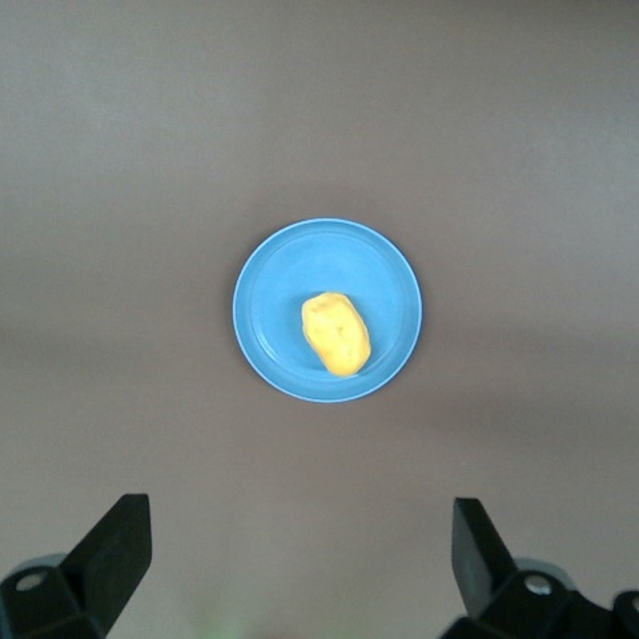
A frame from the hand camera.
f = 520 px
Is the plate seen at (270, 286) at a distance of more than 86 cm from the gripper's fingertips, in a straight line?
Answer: no
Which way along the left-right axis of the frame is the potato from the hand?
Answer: right
